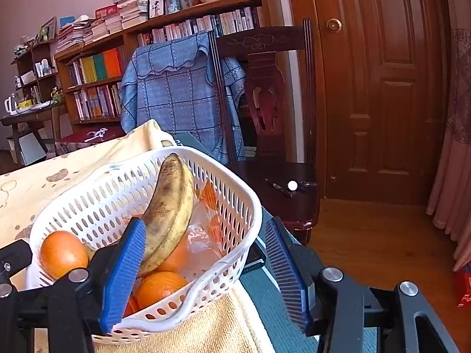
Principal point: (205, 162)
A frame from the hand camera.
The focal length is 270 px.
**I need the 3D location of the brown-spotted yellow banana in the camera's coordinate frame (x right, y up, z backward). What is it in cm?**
(-2.4, -4.1, -17.4)

